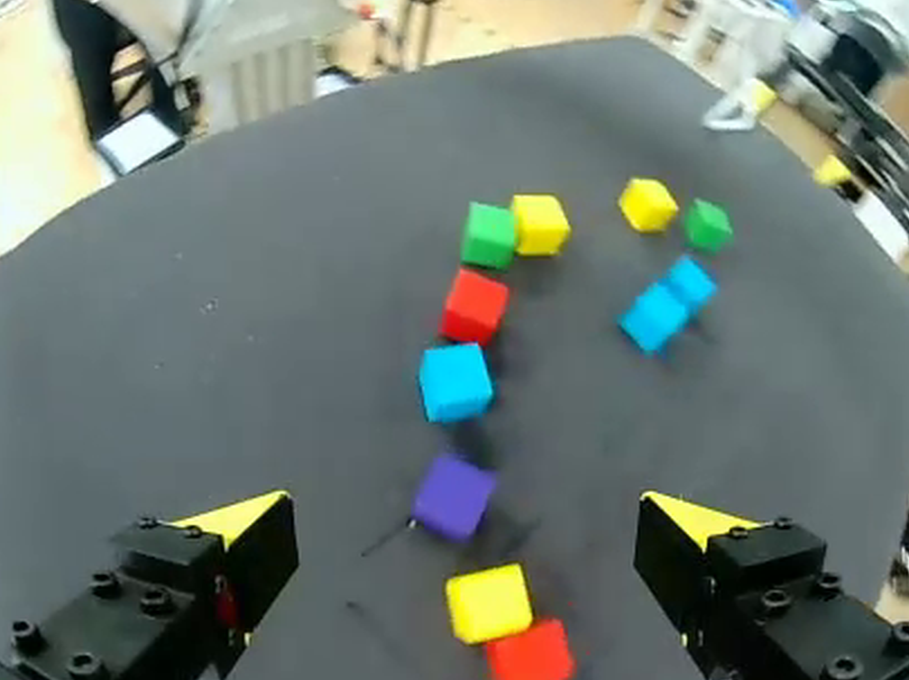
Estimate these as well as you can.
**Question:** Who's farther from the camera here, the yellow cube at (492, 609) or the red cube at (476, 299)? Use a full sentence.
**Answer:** Between the red cube at (476, 299) and the yellow cube at (492, 609), the one that lies farther from the camera is the red cube.

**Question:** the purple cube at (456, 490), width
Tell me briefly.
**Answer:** The width of the purple cube at (456, 490) is 0.031 m.

